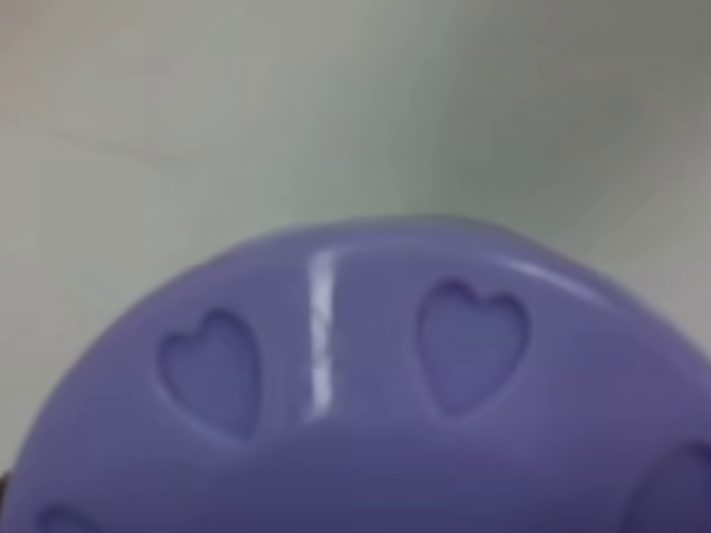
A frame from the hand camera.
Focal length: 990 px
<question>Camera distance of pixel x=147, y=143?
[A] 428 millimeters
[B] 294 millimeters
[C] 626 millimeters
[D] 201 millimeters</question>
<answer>[D]</answer>
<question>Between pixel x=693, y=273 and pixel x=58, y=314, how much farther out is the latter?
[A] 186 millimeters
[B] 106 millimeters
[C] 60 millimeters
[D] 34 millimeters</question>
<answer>[D]</answer>
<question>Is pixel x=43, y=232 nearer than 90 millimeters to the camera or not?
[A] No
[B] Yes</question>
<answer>[A]</answer>
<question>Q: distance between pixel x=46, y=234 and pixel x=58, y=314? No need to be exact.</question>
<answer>17 millimeters</answer>
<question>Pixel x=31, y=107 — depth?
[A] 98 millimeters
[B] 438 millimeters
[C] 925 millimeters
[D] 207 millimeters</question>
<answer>[D]</answer>
